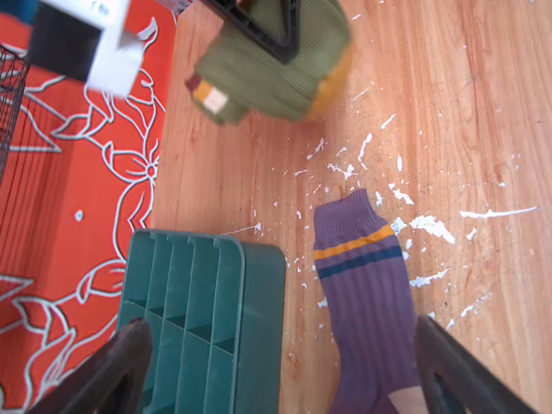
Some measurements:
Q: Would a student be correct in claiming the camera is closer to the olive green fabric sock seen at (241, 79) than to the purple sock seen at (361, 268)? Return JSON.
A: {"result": "yes"}
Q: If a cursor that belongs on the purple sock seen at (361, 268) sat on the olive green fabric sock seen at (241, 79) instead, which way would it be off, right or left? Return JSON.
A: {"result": "left"}
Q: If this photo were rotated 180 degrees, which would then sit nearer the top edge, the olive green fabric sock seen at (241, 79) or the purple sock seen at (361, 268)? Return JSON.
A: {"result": "the purple sock"}
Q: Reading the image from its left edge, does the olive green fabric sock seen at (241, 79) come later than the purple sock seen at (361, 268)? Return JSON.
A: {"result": "no"}
